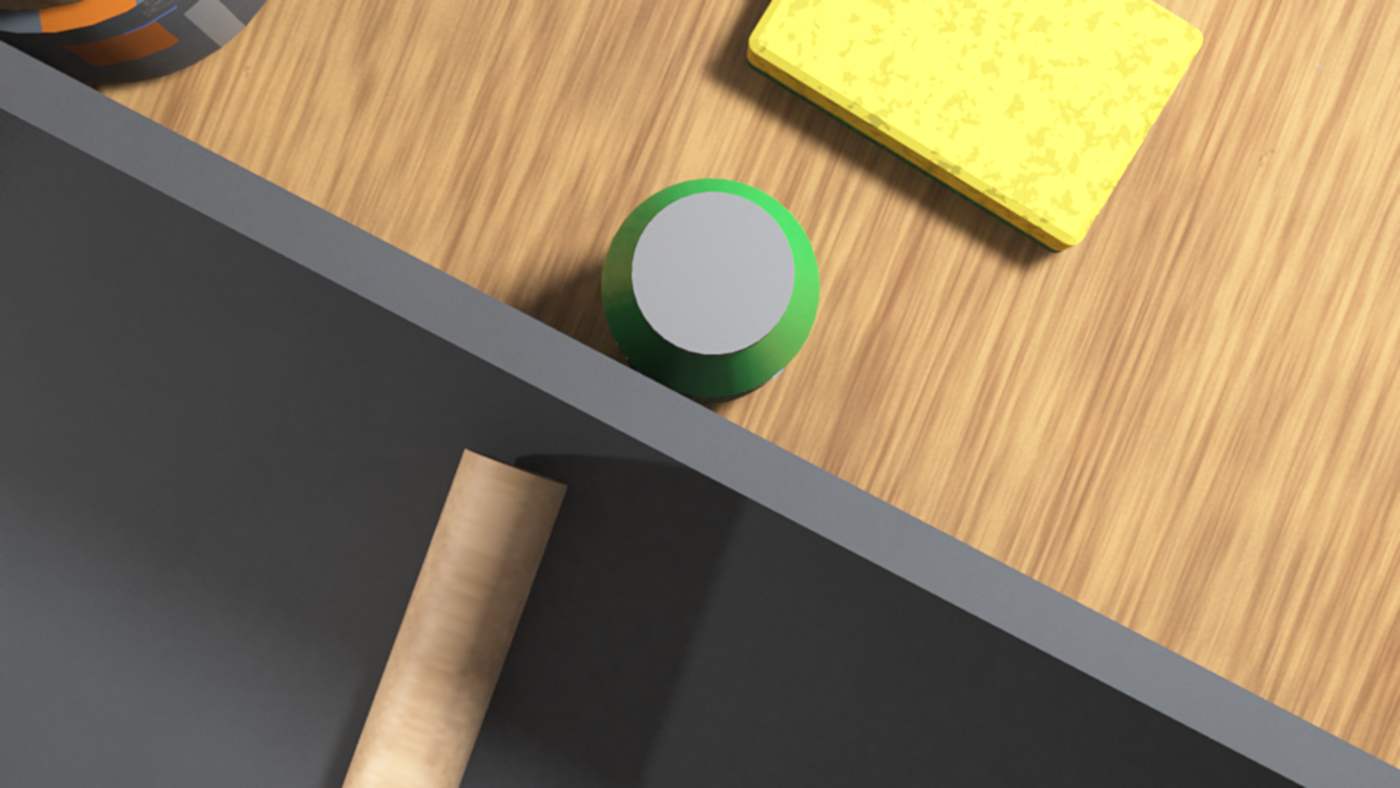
> In this picture, how far from the camera is the sponge @ (989, 92), in centimetres? No need to be exact. Answer in JSON.
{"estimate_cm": 56}
> Which is farther out, pixel (83, 436) or the bottle @ (710, 289)? Answer in JSON.
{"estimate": "pixel (83, 436)"}
> Please report the distance between the lens and pixel (51, 430). Report lengths in centimetres. No need to be exact. Answer in JSON.
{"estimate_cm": 58}
> What depth does the camera see pixel (125, 771) at, in centimetres? No need to be exact. Answer in JSON.
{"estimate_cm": 58}
> Does pixel (681, 502) fall at a range of less than 40 cm from the camera? Answer in JSON.
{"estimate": false}
